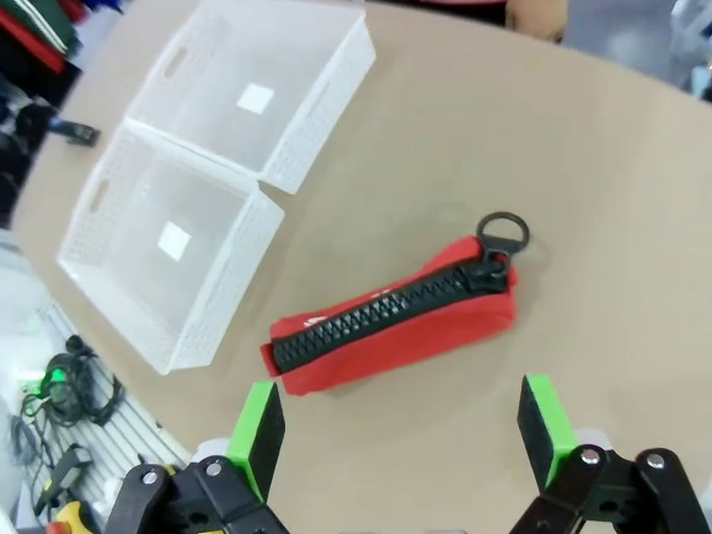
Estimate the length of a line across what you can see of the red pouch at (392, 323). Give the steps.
True span ≈ 19.6 cm
Opposite edges: (282, 378), (510, 265)
Span in pixels = √((510 - 282)² + (378 - 265)²) = 254 px
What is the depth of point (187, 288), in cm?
49.6
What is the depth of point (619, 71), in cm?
40.0
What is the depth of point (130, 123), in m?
0.50
